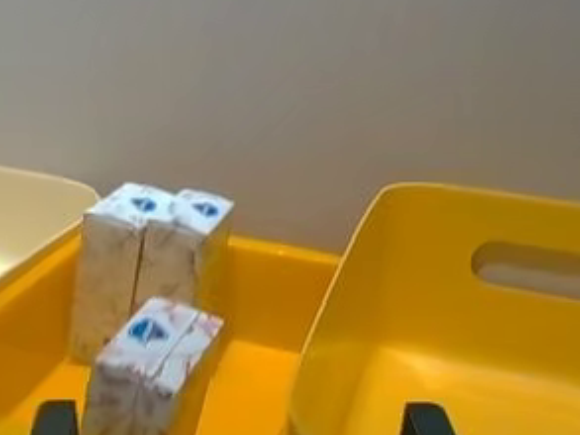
Q1. Can you tell how far the surface at (307, 115) is from the camera?
A. 10.2 inches B. 37.9 inches C. 5.3 inches D. 19.7 inches
A1. D

Q2. What depth would a depth sensor at the camera report for the surface at (268, 218)?
A. 4.6 inches B. 44.3 inches C. 9.8 inches D. 20.8 inches
A2. D

Q3. what's the real distance the surface at (252, 232) to the surface at (571, 254)
A. 7.8 inches B. 16.2 inches
A3. A

Q4. Can you tell me which is farther away, the surface at (333, 78) or the surface at (18, 402)?
A. the surface at (333, 78) B. the surface at (18, 402)
A4. A

Q5. Check whether the distance from the camera to the surface at (252, 232) exceeds 8 inches.
A. No B. Yes
A5. B

Q6. Estimate the distance between the camera and the surface at (547, 214).
A. 135.6 inches B. 19.0 inches C. 70.4 inches D. 36.6 inches
A6. B

Q7. What's the distance to the surface at (571, 254) from the camera position?
A. 9.7 inches B. 19.2 inches C. 13.6 inches
A7. B

Q8. Estimate the true distance between the surface at (333, 78) and the surface at (307, 115).
A. 2.4 inches B. 1.1 inches
A8. B

